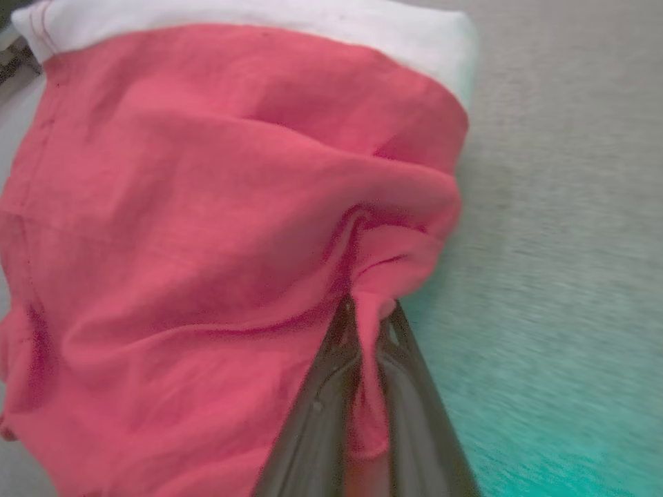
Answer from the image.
The distance of the garment @ (198, 242) from the spot at (472, 206) is about 8.6 cm.
The garment @ (198, 242) lies at roughly 9.3 cm from the camera.
Relative to the camera, the spot at (362, 192) sits at a depth of 8.3 cm.
